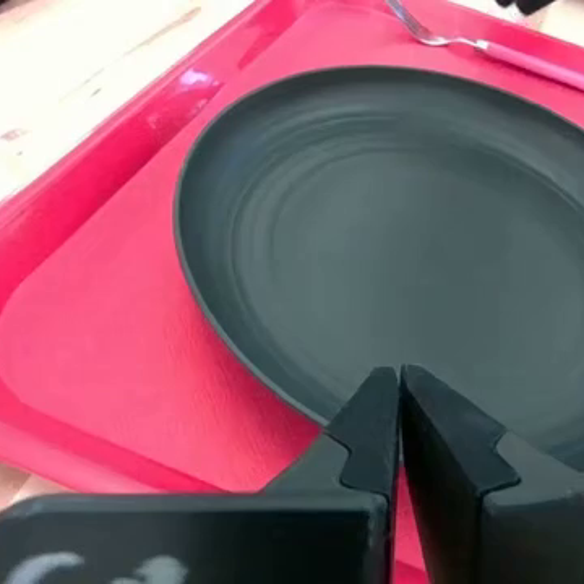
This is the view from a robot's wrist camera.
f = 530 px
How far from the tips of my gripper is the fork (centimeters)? 39.9
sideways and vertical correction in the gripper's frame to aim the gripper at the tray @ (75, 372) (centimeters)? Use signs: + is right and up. [-11.5, -4.0]
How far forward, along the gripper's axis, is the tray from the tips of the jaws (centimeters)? 8.2
